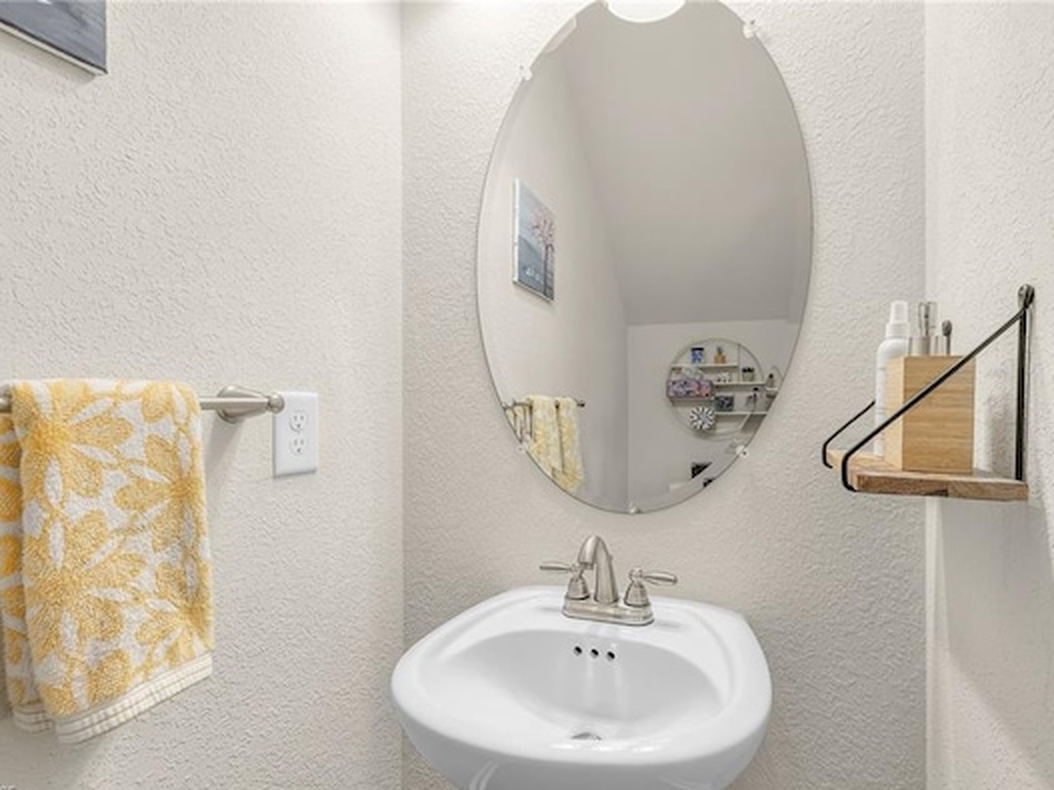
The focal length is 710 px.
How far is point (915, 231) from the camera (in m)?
0.856
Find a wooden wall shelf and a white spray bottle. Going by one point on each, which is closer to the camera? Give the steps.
Wooden wall shelf: at (941, 483), depth ≈ 55.5 cm
White spray bottle: at (885, 357), depth ≈ 70.0 cm
Comparison: 55.5 < 70.0
Closer: wooden wall shelf
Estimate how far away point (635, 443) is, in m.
0.964
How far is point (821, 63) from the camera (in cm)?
88.9
